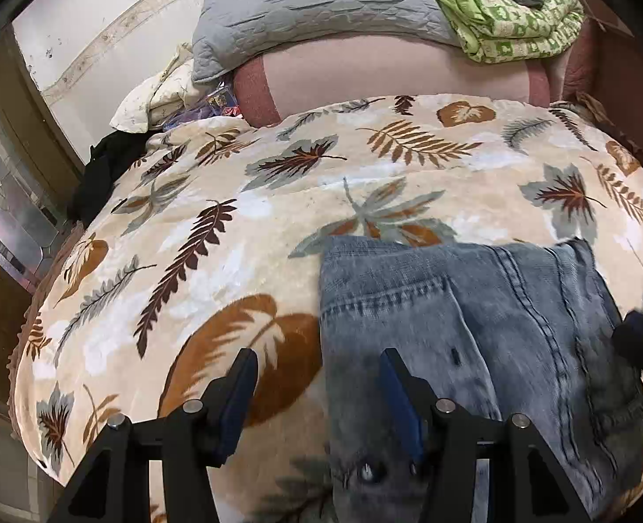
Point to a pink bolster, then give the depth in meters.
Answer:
(384, 79), 0.476 meters

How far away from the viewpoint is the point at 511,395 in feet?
0.324

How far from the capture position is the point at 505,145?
0.307 meters

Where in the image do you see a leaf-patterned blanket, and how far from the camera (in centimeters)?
[212, 246], 29.0 centimeters

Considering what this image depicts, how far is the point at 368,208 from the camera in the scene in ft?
0.901

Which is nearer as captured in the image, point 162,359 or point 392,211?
point 162,359

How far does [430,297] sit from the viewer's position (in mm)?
146

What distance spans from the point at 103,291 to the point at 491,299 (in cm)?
43.9

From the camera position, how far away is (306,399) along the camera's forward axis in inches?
6.34

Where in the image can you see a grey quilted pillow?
[309, 22]

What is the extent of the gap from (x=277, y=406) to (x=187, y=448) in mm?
119

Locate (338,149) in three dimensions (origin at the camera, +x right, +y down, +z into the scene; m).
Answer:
(0.026, -0.166, 0.373)

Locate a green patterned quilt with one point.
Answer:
(515, 22)

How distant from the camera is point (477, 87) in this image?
437 mm

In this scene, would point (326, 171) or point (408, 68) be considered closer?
point (326, 171)

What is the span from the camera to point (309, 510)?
0.365 ft

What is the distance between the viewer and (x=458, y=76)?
433 millimetres

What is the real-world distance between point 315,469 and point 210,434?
0.104 m

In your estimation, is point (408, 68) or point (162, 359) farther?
point (408, 68)

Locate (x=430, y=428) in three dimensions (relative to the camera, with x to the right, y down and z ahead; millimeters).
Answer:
(33, 49, 65)

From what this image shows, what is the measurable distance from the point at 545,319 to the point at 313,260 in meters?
0.192
